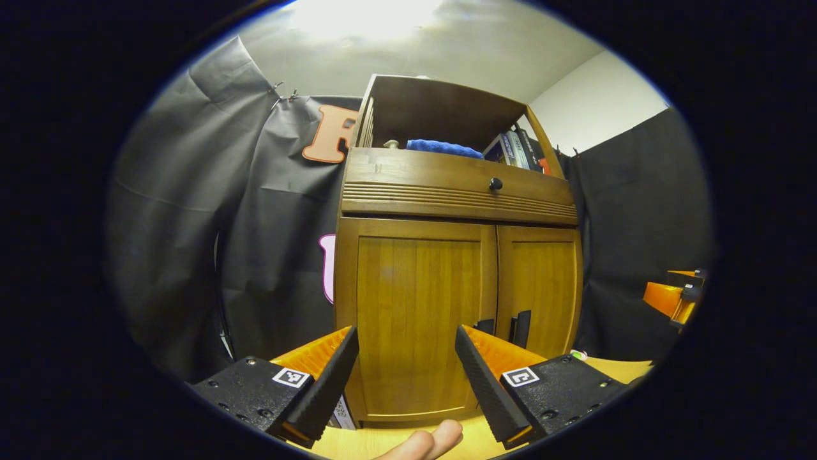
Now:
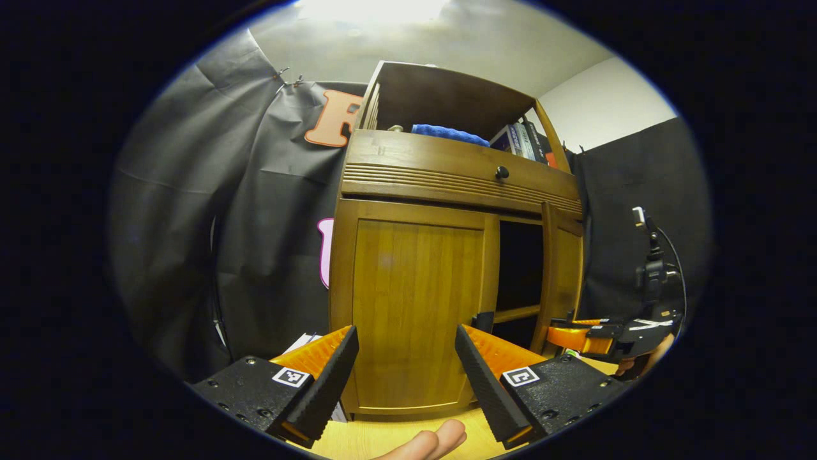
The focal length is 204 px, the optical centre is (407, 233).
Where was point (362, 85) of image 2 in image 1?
[357, 100]
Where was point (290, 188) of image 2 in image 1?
[291, 205]
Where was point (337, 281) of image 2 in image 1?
[341, 296]
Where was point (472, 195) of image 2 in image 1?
[467, 208]
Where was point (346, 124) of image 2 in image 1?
[342, 139]
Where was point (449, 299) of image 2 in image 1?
[449, 309]
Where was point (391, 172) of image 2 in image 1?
[388, 189]
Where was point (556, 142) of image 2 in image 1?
[549, 147]
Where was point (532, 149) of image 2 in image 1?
[525, 156]
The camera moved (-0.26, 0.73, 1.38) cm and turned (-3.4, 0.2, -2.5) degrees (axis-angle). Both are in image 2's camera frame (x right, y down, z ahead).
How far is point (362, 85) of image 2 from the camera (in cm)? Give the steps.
Match in image 1: (357, 100)
Lens distortion: too large to triangulate
Depth ≈ 66.9 cm
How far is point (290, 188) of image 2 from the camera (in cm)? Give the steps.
Match in image 1: (291, 205)
Lens distortion: too large to triangulate
Depth ≈ 53.5 cm
